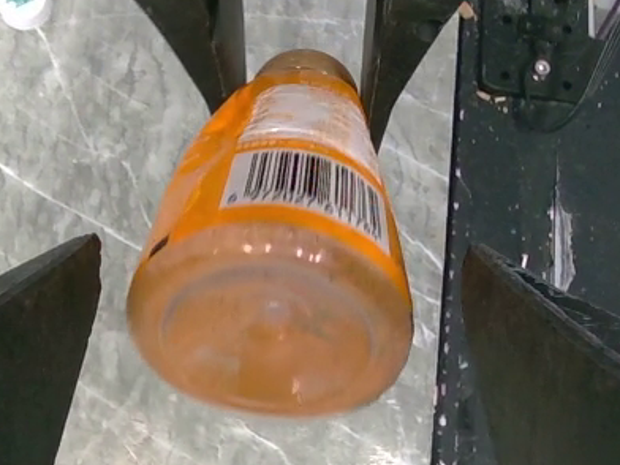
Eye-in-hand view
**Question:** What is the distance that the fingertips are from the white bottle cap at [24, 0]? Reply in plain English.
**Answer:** Looks like 0.307 metres.

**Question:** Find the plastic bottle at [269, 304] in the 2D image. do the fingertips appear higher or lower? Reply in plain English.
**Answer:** In the 2D image, the fingertips appear higher than the plastic bottle at [269, 304].

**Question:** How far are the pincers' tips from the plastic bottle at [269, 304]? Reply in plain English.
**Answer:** About 0.029 metres.

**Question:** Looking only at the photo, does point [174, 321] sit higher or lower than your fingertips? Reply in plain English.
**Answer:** Point [174, 321] is lower in the photo.

